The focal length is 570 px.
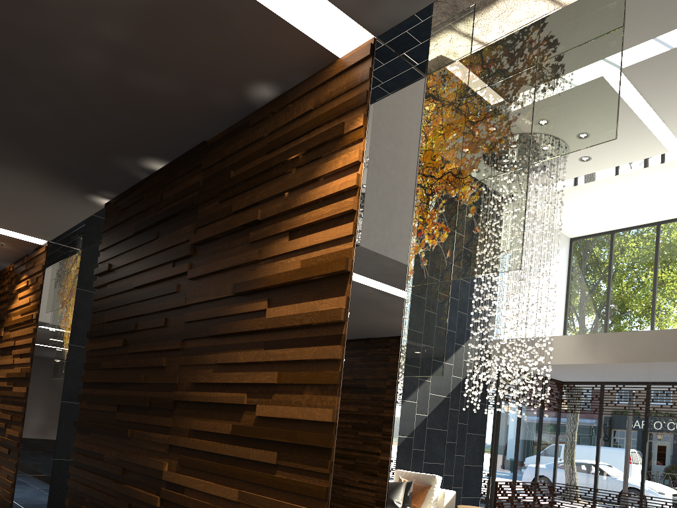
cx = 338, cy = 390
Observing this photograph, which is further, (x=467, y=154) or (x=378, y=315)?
(x=467, y=154)

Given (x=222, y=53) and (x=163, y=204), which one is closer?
(x=222, y=53)

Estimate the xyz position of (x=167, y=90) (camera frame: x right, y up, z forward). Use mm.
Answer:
(-807, 1419, 2692)

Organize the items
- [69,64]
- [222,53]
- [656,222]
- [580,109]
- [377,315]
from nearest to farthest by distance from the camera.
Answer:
[377,315], [222,53], [69,64], [580,109], [656,222]

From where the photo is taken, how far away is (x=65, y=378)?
218 inches

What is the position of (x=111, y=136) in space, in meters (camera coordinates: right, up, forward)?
(-1.28, 1.43, 3.20)

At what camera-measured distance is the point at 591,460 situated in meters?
11.5

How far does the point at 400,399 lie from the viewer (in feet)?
28.8

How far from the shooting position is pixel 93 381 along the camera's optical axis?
3.96 metres

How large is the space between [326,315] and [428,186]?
1.82 m

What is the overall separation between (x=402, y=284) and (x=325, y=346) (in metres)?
0.44

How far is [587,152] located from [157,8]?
328 inches

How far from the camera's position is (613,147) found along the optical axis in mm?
8574

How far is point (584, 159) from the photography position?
29.7 ft

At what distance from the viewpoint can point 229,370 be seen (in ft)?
8.77

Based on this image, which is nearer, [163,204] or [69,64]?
[69,64]

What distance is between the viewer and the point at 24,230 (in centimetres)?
515

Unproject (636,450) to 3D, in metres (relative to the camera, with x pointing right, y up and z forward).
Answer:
(5.67, -1.13, 10.86)

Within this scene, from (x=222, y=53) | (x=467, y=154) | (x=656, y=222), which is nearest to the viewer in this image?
(x=222, y=53)

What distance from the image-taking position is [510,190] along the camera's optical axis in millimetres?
3108

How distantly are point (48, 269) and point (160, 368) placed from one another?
2979 millimetres

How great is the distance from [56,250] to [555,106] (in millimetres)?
4580

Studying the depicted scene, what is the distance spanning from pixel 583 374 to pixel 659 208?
3.32 meters
